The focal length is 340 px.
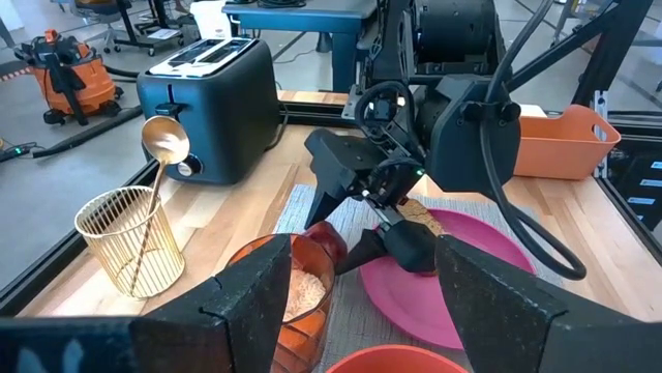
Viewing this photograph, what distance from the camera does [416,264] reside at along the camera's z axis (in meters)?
0.27

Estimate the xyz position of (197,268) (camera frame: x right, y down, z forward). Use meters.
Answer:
(-0.168, 0.097, 0.409)

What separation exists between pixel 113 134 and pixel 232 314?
2836 millimetres

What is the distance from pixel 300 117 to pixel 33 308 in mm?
509

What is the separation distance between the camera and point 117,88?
2804mm

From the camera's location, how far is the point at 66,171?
2030 mm

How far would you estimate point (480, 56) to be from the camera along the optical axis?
262 millimetres

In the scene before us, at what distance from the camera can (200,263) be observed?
1.360ft

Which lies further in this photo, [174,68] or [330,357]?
[174,68]

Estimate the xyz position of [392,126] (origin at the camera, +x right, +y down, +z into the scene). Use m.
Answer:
(0.052, -0.056, 0.298)

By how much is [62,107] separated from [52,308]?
282.8 cm

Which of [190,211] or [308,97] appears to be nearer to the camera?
[190,211]

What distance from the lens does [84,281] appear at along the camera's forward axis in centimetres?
39.4

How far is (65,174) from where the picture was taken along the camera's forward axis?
2001 mm

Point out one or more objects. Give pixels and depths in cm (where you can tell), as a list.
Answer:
- red fruit (327,236): 36.3 cm
- glass (295,285)

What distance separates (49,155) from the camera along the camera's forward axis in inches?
85.40

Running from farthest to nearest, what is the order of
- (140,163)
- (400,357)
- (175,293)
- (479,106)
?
(140,163), (175,293), (400,357), (479,106)

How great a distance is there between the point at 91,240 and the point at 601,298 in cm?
54.1
